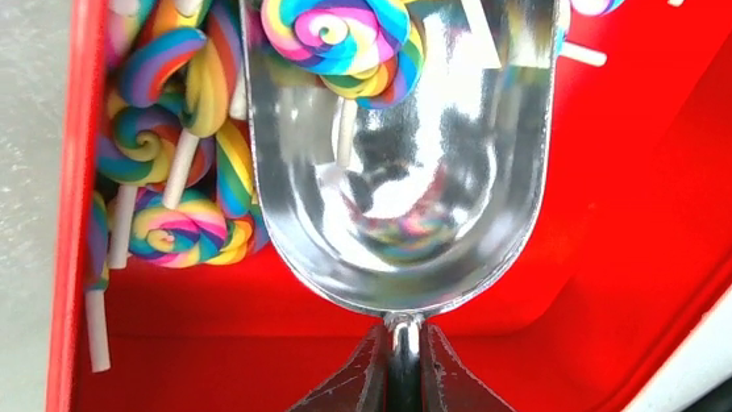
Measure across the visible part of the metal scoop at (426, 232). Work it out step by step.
Actual span ≈ 6.0 cm
Endpoints: (274, 244), (534, 225)
Span in pixels = √((534 − 274)² + (244 − 225)²) = 261 px
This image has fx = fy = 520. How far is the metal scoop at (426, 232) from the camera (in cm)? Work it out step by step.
Distance from the camera = focal length × actual span ÷ span in pixels = 520 × 6.0 ÷ 261 = 12.0 cm
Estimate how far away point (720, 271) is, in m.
0.18
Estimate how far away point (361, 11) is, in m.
0.10
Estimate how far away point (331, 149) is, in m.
0.12
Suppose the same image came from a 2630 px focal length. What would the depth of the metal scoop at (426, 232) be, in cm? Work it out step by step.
Distance from the camera = focal length × actual span ÷ span in pixels = 2630 × 6.0 ÷ 261 = 60.5 cm
